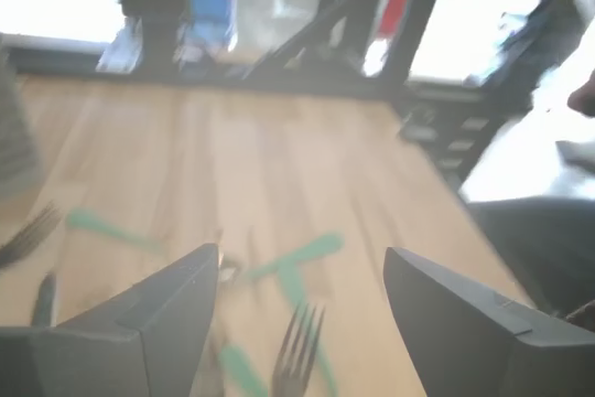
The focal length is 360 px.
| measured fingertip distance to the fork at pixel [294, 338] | 7.3 inches. |
